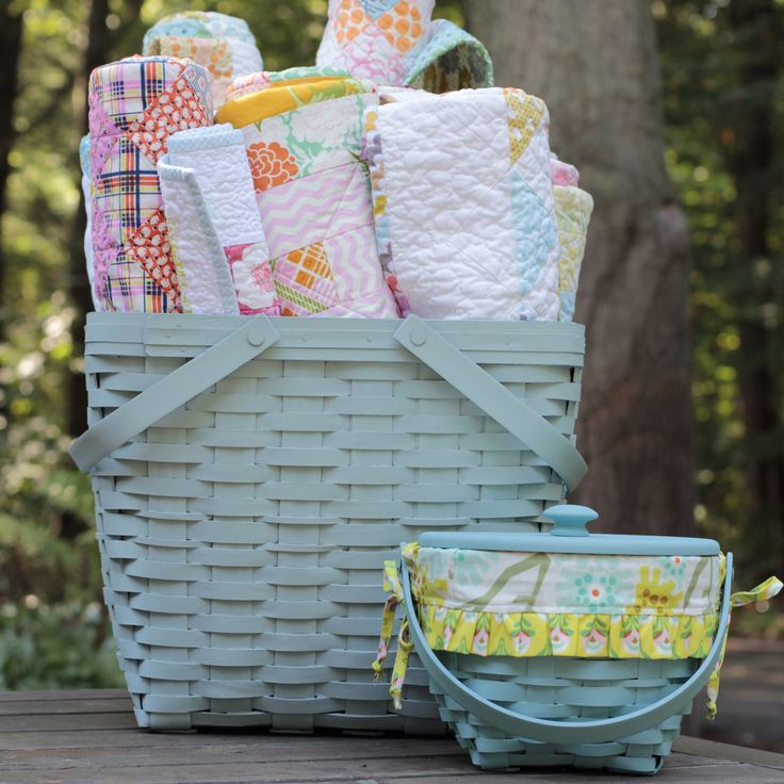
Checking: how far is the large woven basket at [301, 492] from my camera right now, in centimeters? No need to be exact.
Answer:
Close to 149 cm.
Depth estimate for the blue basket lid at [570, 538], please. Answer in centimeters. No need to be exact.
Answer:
Around 135 cm.
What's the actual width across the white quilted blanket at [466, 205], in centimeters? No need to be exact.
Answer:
Around 15 cm, I'd say.
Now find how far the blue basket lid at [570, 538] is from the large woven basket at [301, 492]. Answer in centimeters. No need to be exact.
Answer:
Straight line: 25 cm.
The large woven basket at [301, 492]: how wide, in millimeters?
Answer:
386 mm or so.
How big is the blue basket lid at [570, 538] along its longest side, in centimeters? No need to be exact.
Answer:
Probably 22 cm.
